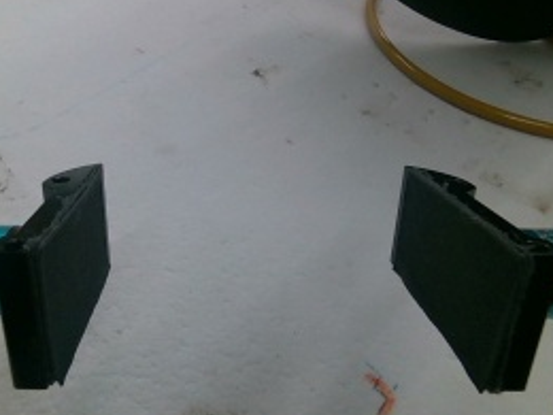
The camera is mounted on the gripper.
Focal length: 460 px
how far away is the small orange scrap located at (383, 392) from the camera in this shot
[A] 14 cm [B] 28 cm
[A] 14 cm

Please report the distance between the lens and the point at (35, 96).
[A] 35 cm [B] 20 cm
[B] 20 cm

So how far away from us is the point at (386, 139) in this picture?
[A] 11 cm [B] 20 cm
[B] 20 cm

Range to the point at (517, 98)?
[A] 36 cm [B] 23 cm
[B] 23 cm

